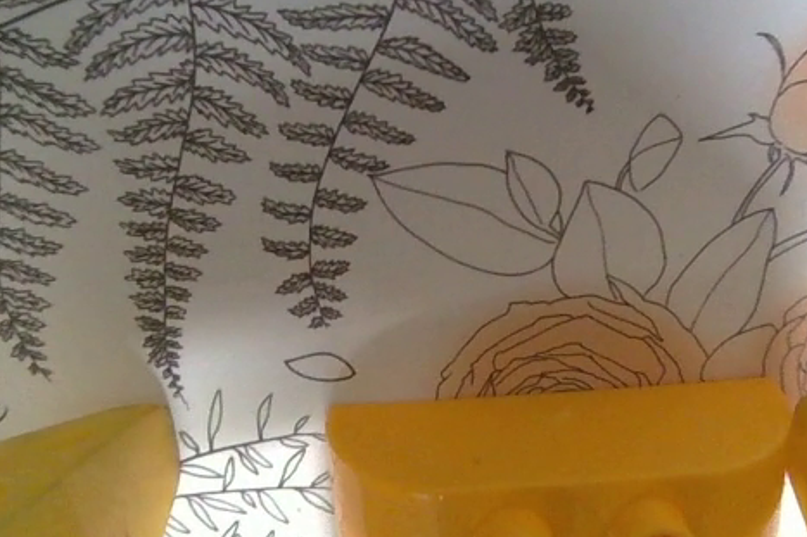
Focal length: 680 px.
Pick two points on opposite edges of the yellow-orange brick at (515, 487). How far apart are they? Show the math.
Real size ≈ 5.7 cm
Edge pixels: (334, 487), (781, 487)
Apparent size = 781 − 334 = 447 px
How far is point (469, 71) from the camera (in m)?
0.083
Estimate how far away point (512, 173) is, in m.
0.087
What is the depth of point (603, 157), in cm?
8.7
